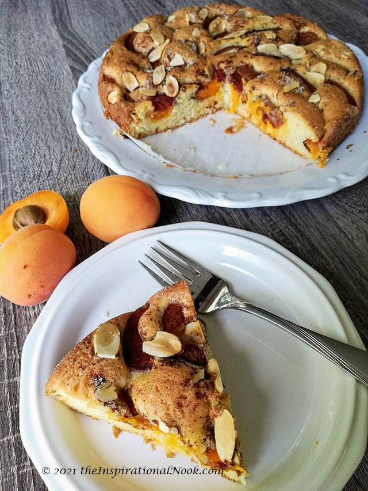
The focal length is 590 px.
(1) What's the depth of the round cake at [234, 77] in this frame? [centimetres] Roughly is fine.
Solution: 48 centimetres.
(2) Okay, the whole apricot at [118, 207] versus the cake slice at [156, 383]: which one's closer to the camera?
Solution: The cake slice.
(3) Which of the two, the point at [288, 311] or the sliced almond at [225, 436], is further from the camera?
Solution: The point at [288, 311].
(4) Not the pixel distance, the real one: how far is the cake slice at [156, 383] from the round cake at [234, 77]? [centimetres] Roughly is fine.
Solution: 28 centimetres.
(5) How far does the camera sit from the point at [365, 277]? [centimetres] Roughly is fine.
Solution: 35 centimetres.
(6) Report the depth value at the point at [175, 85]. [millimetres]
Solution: 463 millimetres.
